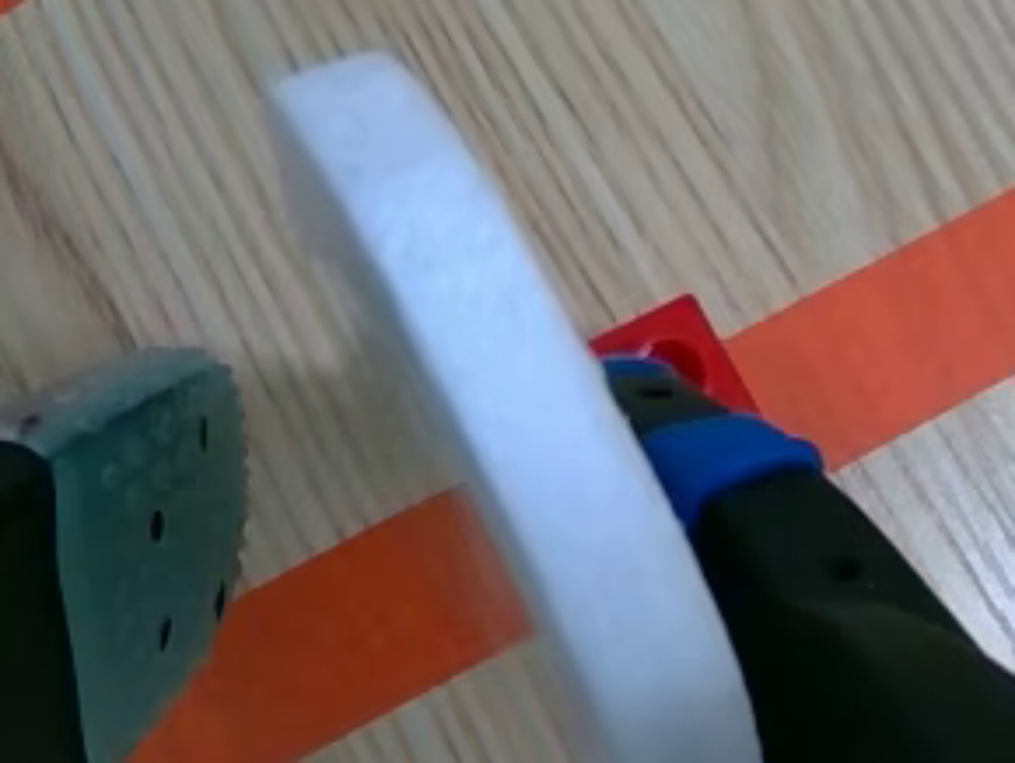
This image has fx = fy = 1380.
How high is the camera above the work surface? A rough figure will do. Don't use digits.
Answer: one hundred sixty-seven millimetres
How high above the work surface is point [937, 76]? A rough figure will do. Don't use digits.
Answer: zero millimetres
